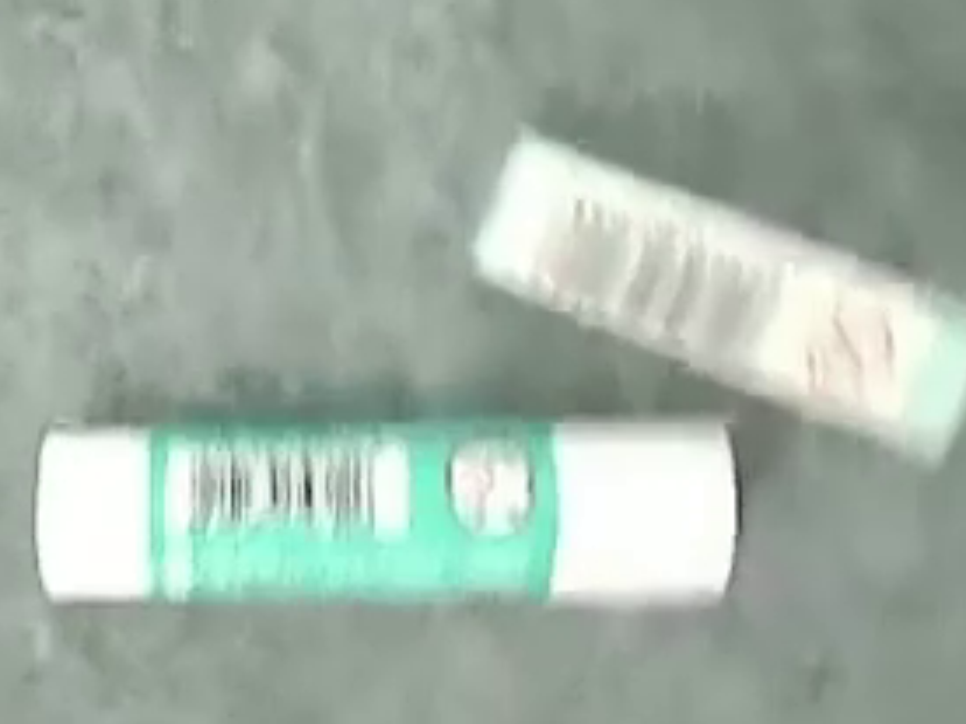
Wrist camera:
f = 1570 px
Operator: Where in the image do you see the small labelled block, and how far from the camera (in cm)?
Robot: (x=736, y=292), 18.2 centimeters
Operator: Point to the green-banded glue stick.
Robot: (x=390, y=519)
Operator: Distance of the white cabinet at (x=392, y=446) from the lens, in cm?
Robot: white cabinet not found
